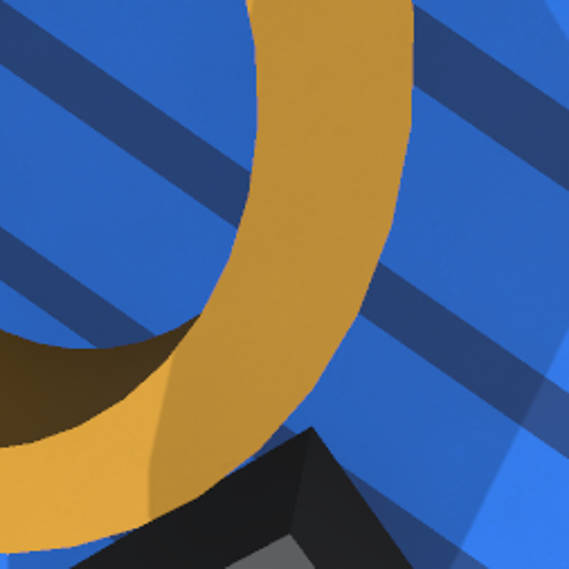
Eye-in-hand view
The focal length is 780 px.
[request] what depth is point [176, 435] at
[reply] 84 millimeters
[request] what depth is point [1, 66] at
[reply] 127 millimeters
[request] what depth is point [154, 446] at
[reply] 85 millimeters
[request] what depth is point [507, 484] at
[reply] 131 millimeters
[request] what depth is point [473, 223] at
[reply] 125 millimeters
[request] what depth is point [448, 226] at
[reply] 125 millimeters
